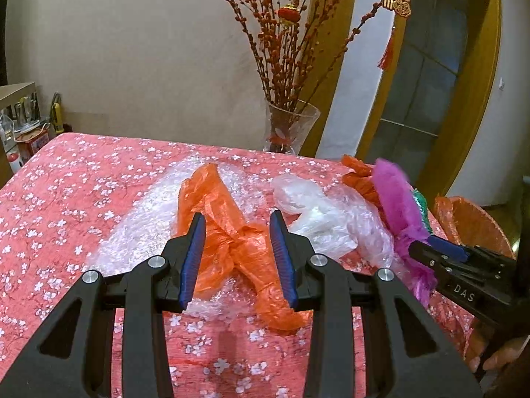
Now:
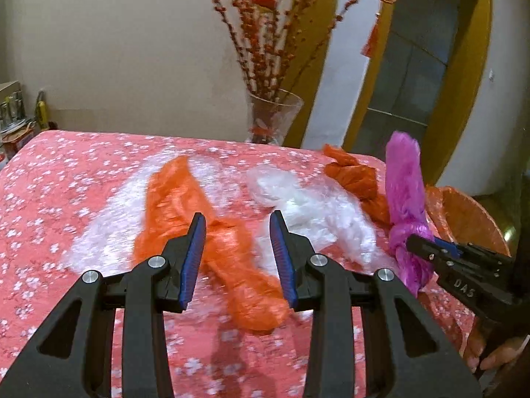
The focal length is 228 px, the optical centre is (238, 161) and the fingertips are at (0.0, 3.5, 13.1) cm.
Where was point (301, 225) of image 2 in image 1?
[324, 232]
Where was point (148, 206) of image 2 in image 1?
[181, 211]
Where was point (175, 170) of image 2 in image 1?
[205, 177]
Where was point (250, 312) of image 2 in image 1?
[278, 313]
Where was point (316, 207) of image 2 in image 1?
[337, 216]
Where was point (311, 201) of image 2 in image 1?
[333, 210]
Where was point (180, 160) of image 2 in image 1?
[209, 167]
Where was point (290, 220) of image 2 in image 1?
[314, 227]
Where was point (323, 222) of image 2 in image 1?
[345, 229]
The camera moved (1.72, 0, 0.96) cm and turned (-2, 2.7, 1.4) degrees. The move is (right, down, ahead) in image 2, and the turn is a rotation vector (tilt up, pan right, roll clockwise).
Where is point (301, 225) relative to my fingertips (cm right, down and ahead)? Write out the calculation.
In image 1: (324, 232)
Lens distortion: too large to triangulate
Estimated depth ~ 20.0 cm
Right of the camera ~ 5.9 cm
Down from the camera ~ 6.0 cm
From the fingertips = (right, down, depth) - fingertips = (5.9, 6.0, 20.0) - (0.0, 3.5, 13.1) = (5.9, 2.5, 6.9) cm
Is that point where the fingertips would close? no
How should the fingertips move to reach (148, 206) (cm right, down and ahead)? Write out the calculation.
In image 1: (181, 211)
Lens distortion: too large to triangulate
Estimated depth ~ 16.5 cm
Right of the camera ~ -7.0 cm
Down from the camera ~ 3.5 cm
From the fingertips = (right, down, depth) - fingertips = (-7.0, 3.5, 16.5) - (0.0, 3.5, 13.1) = (-7.0, 0.0, 3.4) cm
Is that point where the fingertips would close? no
